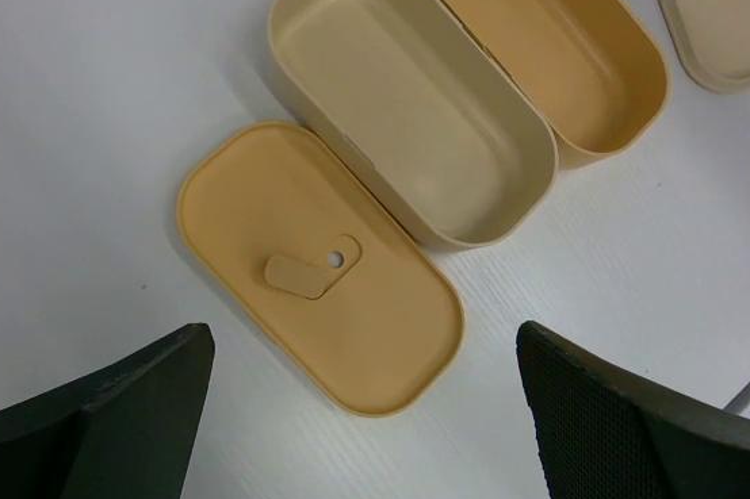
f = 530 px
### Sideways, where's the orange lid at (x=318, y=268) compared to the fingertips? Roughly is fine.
1 in to the left

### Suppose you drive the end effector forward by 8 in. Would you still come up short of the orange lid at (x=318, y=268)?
No

